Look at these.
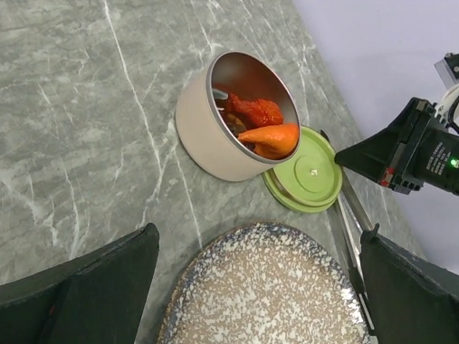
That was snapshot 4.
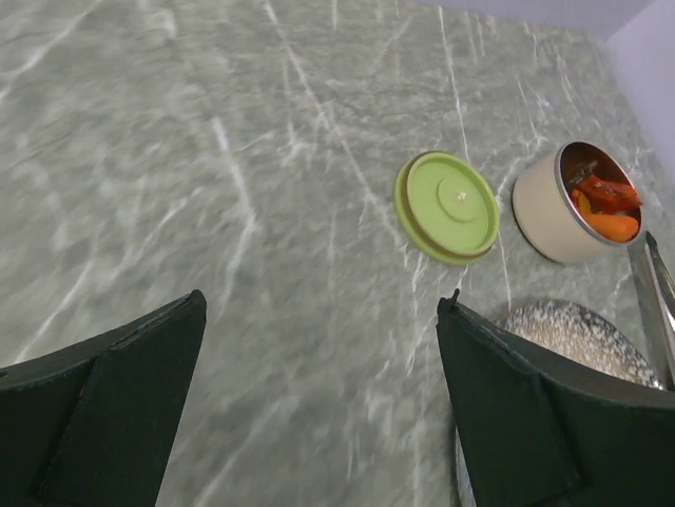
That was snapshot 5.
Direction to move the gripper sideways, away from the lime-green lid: left.
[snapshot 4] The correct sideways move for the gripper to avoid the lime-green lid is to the left.
